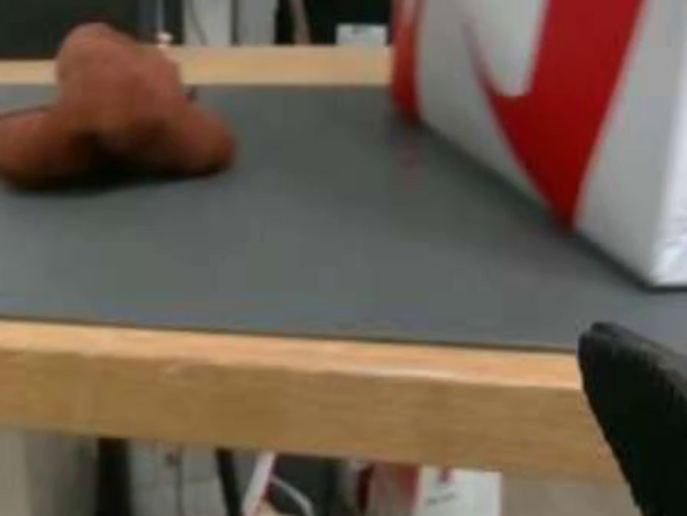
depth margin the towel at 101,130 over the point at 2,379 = 11.5cm
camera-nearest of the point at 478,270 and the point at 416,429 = the point at 416,429
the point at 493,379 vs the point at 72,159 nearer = the point at 493,379
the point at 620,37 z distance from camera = 30.1cm
